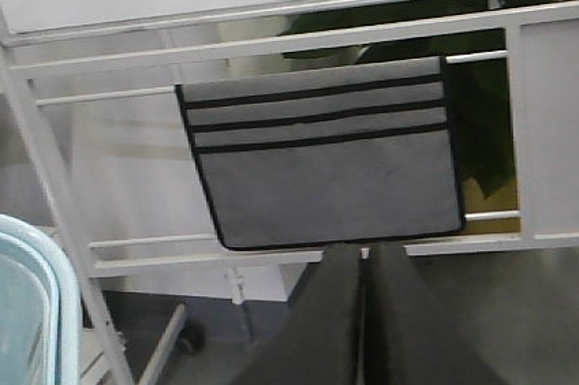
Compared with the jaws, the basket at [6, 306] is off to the left.
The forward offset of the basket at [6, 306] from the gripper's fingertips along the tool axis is 16.8 centimetres.
